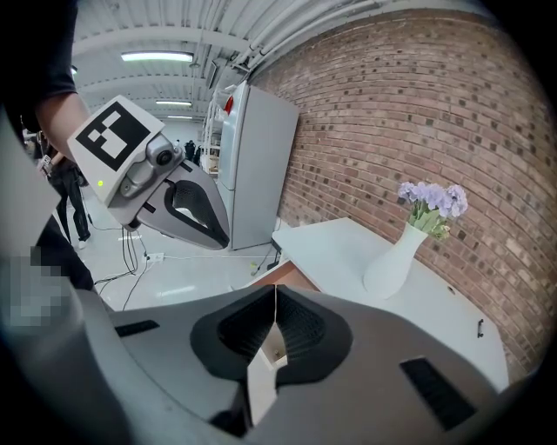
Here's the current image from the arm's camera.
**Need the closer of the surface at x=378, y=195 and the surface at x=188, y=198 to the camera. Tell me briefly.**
Should be the surface at x=188, y=198.

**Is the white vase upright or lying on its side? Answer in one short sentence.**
The white vase is standing upright.

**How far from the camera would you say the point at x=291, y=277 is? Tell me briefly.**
23.5 in or so.

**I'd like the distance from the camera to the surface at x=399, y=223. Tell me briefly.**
Approximately 23.2 in.

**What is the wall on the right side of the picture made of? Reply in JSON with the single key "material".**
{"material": "brick"}

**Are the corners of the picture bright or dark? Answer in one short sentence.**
The corners of the picture are dark.

